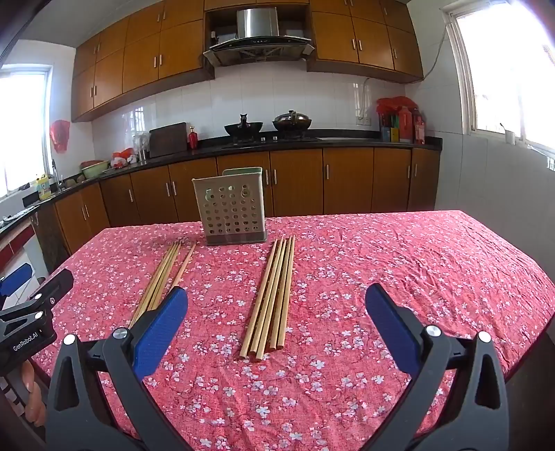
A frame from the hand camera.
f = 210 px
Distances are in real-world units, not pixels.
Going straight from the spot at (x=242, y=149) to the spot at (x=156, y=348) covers 1.5 meters.
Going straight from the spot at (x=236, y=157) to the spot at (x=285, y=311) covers 1.3 meters.
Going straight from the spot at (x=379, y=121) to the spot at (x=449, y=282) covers 2.1 meters.
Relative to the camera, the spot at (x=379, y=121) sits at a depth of 1.8 meters.
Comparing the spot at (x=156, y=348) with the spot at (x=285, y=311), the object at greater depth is the spot at (x=285, y=311).
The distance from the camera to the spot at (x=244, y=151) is 1.4 meters.
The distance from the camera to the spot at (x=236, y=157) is 1.4 meters.
